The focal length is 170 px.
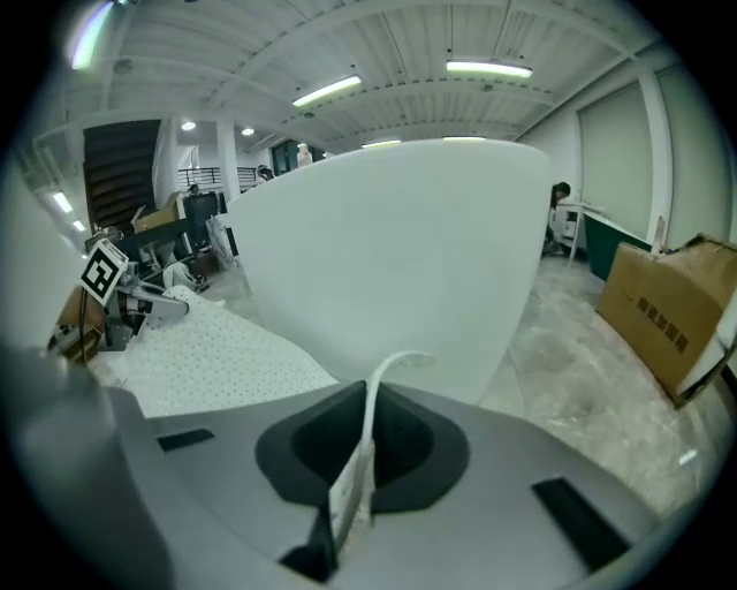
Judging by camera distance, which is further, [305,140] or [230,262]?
[305,140]

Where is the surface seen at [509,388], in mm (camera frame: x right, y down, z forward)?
(423, 283, 411)

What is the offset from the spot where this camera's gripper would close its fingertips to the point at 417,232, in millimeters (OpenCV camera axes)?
(77, -152, 145)

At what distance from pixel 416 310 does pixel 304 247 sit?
10.26 inches

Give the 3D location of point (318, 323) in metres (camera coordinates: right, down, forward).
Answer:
(-0.141, 0.070, 0.447)

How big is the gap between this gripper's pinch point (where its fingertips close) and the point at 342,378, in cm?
51.3

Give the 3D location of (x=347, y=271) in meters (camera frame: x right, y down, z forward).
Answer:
(-0.047, -0.050, 0.332)

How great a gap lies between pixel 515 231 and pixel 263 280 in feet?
1.917

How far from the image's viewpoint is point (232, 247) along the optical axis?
209.5 cm

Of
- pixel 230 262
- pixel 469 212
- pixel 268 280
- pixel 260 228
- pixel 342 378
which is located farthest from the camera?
pixel 230 262

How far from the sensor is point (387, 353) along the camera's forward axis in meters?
0.401

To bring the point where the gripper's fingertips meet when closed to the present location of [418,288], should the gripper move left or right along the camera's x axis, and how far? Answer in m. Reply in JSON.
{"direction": "right", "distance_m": 0.089}

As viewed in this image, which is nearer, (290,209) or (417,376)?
(290,209)

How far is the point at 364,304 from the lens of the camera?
355mm

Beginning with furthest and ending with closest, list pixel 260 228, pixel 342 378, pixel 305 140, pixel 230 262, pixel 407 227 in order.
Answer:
pixel 305 140 → pixel 230 262 → pixel 342 378 → pixel 260 228 → pixel 407 227

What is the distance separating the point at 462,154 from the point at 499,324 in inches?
10.92

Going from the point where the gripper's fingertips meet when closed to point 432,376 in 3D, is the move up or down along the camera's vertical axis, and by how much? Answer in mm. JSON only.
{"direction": "down", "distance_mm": 139}

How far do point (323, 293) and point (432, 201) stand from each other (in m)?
0.287

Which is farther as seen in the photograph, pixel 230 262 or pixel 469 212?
pixel 230 262

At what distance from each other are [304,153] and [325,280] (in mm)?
586

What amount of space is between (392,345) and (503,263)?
0.897ft

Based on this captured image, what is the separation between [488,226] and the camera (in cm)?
20.9

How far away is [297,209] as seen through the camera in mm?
306

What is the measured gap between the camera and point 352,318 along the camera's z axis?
0.387m

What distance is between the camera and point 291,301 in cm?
44.7

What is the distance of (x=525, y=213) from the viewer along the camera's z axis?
179 millimetres

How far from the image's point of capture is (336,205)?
10.90 inches
